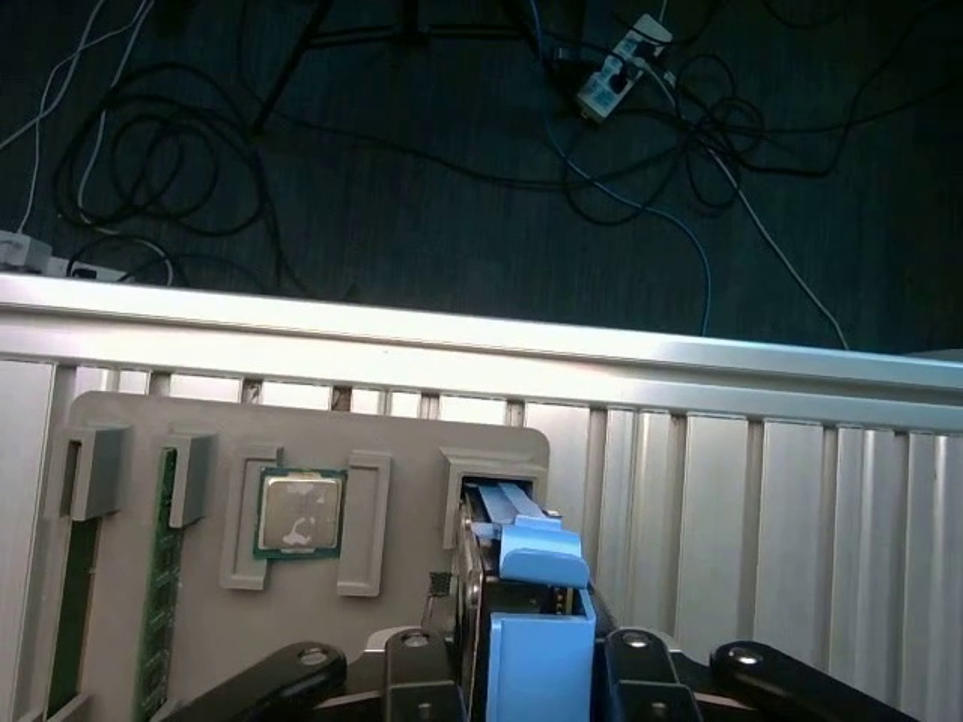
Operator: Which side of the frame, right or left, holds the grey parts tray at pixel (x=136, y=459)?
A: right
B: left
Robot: B: left
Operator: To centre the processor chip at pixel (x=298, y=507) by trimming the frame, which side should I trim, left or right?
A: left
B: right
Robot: B: right
